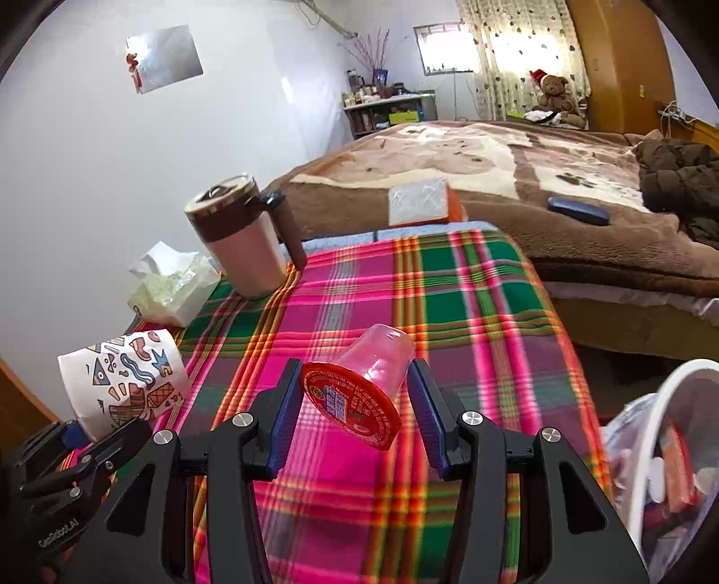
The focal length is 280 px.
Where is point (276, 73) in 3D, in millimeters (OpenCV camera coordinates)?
(-501, -1473, 1313)

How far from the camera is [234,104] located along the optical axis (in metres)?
1.159

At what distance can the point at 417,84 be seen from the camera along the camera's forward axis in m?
1.890

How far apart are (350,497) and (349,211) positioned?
0.527 m

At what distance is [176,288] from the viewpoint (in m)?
0.298

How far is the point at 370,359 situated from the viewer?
103mm

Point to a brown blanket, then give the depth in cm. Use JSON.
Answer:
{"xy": [517, 153], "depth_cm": 75.6}

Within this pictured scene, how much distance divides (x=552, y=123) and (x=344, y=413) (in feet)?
7.735

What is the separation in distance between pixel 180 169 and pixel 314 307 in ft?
4.075

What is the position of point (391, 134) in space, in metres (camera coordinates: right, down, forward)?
(0.192, -0.825, 1.205)

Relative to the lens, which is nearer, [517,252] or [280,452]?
[280,452]

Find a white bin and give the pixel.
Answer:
(665, 454)

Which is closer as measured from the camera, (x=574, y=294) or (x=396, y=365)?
(x=396, y=365)

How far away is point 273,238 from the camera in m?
0.301

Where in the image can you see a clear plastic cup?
[373,364]

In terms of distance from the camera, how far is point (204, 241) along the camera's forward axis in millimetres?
264

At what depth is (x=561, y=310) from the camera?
388 millimetres

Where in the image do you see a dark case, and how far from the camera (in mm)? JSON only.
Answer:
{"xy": [578, 210], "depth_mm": 396}

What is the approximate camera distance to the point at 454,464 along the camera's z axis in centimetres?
6.2

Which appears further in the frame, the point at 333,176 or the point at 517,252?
the point at 333,176

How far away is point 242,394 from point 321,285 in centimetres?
14.2

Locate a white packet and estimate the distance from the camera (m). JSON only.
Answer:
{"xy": [418, 200], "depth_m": 0.359}
